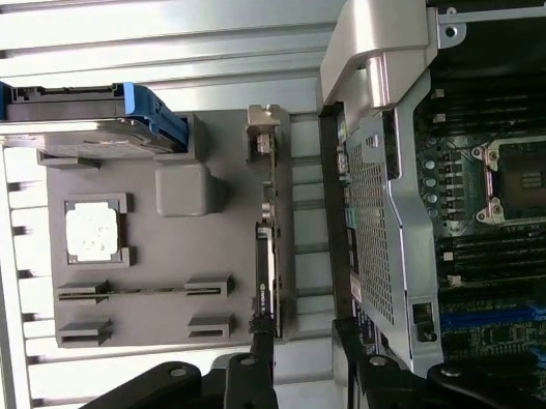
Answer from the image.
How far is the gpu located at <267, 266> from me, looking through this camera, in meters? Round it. 0.29 m
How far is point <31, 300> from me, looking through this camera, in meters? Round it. 0.37 m
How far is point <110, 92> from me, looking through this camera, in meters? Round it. 0.21 m
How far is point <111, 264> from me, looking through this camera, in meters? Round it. 0.35 m
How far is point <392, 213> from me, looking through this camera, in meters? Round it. 0.21 m
